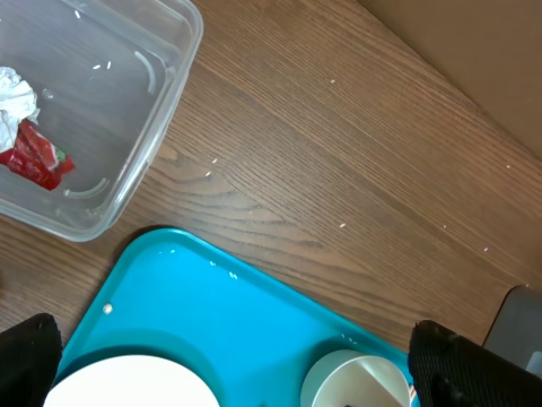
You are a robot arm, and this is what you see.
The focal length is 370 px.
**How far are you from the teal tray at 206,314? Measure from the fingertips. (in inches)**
11.4

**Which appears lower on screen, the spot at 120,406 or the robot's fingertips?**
the spot at 120,406

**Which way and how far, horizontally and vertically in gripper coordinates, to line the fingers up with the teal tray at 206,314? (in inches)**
left: 1.2, then down: 7.5

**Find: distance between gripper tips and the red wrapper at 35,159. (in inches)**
10.6

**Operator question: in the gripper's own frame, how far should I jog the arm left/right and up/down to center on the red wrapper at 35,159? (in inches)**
left: 6.4, then down: 1.0

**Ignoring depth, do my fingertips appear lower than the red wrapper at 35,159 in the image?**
yes

